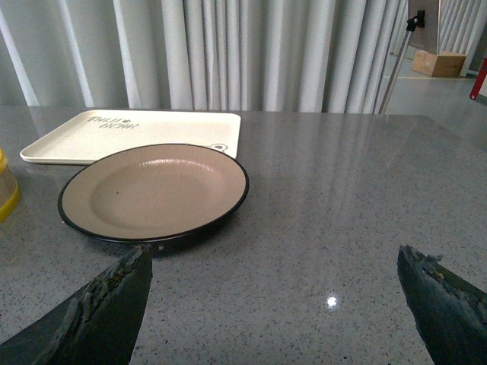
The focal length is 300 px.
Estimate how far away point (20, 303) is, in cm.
27.7
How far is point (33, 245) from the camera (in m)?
0.34
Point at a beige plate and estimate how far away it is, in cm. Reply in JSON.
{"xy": [154, 193], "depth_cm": 41.4}
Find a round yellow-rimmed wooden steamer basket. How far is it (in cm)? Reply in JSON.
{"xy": [9, 186], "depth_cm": 40.0}
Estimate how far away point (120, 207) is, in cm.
39.6
